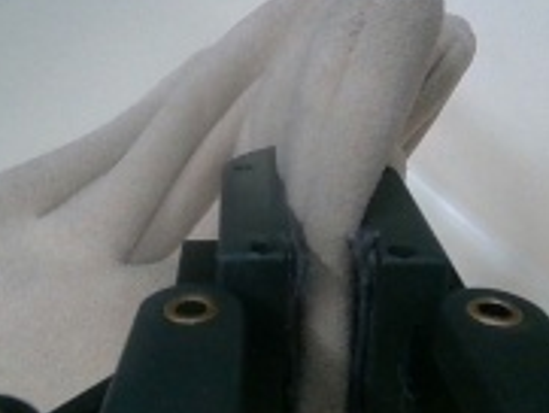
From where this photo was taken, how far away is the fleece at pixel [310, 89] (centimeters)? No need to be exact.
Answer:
Around 10cm.
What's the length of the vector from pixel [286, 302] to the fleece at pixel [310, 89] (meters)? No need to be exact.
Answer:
Just about 0.03m.
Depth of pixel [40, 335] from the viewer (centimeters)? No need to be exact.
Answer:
Pixel [40, 335] sits about 11cm away.
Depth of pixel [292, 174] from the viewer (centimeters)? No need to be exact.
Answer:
Somewhere near 9cm.
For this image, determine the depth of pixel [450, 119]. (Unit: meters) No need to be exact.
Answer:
0.24m or so.
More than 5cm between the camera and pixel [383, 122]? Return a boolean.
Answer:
true
